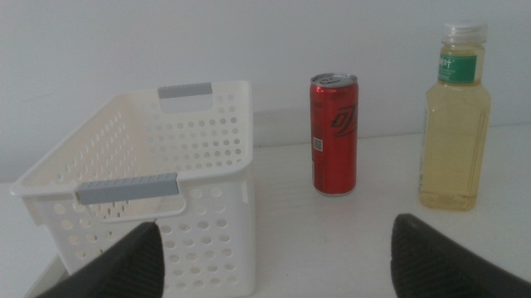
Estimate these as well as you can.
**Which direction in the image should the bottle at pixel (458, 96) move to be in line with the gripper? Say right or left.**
Left.

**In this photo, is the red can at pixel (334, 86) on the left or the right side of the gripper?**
Right.

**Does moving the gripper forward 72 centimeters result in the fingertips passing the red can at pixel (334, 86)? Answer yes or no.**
Yes.

